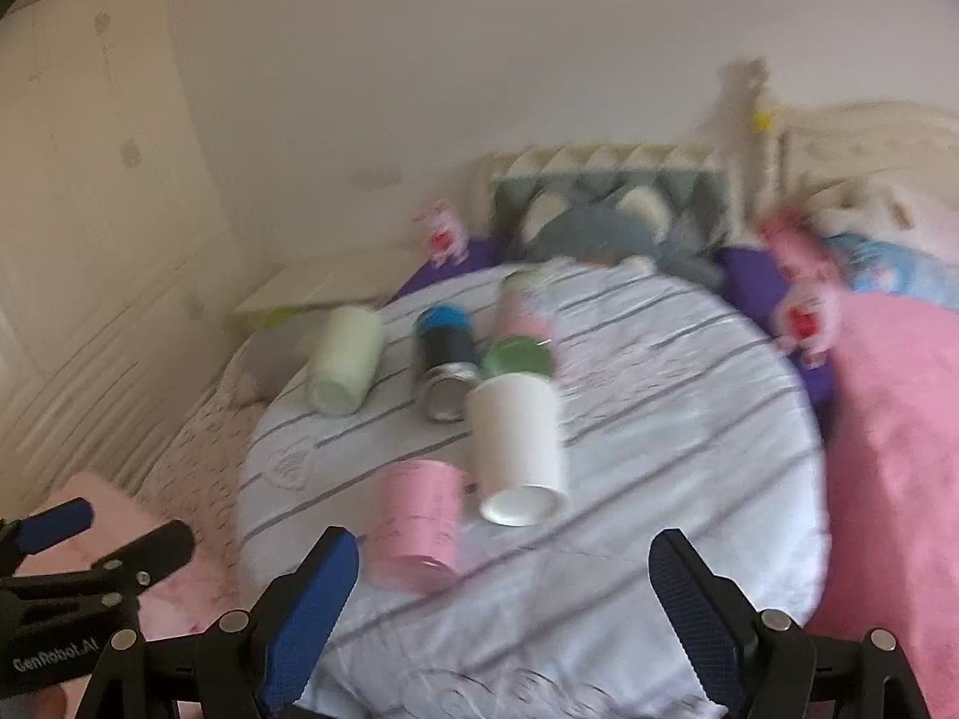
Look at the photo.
The pink cup seen at (410, 546) won't move. To reach it, does the white cup seen at (511, 411) go up or down in the image?
a: up b: down
b
Estimate the width of the pink cup seen at (410, 546): is it above 7.7 centimetres?
a: Yes b: No
b
is the white cup seen at (511, 411) narrow enough for a gripper opening of 3 centimetres?
a: Yes b: No
b
